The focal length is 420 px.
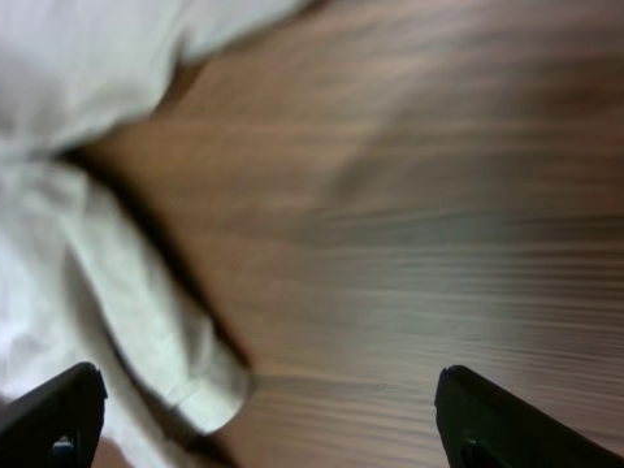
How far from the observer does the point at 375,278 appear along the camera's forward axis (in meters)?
0.187

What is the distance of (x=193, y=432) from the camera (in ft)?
0.873

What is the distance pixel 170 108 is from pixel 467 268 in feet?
0.477

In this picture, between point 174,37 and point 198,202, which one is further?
point 198,202

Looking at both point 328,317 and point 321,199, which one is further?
point 328,317

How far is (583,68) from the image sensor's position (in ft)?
0.432

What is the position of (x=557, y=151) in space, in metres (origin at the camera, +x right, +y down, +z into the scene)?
(0.078, -0.027, 0.143)

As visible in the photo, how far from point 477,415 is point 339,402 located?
158 mm

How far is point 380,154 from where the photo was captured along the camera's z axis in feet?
0.537

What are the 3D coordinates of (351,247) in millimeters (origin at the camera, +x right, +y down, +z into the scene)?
(17, 6, 185)

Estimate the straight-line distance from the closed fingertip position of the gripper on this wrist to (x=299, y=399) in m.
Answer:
0.156

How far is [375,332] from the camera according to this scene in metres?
0.200

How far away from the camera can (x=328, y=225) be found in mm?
185

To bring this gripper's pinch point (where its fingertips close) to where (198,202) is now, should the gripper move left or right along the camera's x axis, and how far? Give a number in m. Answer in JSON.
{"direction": "left", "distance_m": 0.047}

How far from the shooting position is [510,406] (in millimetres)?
75

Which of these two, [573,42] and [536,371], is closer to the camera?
[573,42]

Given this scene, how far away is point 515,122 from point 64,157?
0.225 meters

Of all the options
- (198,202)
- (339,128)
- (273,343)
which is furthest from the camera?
(273,343)

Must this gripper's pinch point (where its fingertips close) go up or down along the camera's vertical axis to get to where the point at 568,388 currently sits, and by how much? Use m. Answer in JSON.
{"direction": "down", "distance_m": 0.026}

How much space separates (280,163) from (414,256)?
0.223 ft

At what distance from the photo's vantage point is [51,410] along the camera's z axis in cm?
6.9

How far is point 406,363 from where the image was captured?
0.201 m

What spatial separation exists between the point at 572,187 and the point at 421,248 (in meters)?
0.054

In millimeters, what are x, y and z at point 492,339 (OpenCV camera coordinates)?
(73, 43, 180)

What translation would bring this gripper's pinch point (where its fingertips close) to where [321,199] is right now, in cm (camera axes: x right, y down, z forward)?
(1.4, -4.9, 8.6)

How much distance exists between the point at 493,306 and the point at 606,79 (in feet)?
0.282

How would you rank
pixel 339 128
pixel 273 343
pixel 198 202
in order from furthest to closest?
pixel 273 343, pixel 198 202, pixel 339 128
